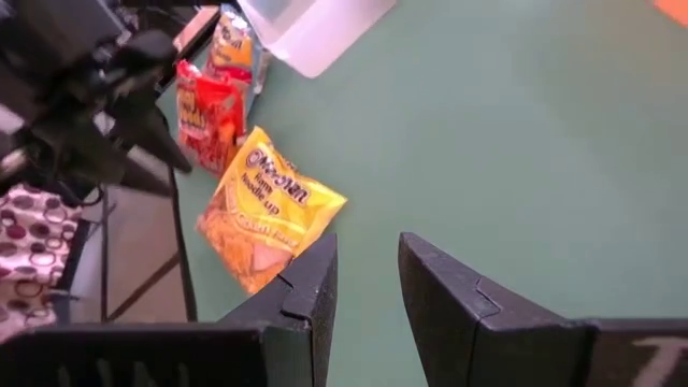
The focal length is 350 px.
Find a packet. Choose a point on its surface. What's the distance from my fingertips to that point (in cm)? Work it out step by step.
Where the fingertips would meet: pixel (376, 253), depth ≈ 10.9 cm
Packet: pixel (271, 211), depth ≈ 29.4 cm
Forward = object depth − fingertip depth = 29.4 − 10.9 = 18.5 cm
Right of the fingertips ≈ -7.0 cm
Down from the fingertips ≈ -0.4 cm
Straight-line distance = √(forward² + right² + down²) = √(18.5² + (-7.0)² + (-0.4)²) = 19.8 cm
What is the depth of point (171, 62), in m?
0.300
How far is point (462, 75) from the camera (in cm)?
29.3
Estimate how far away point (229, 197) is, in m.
0.327
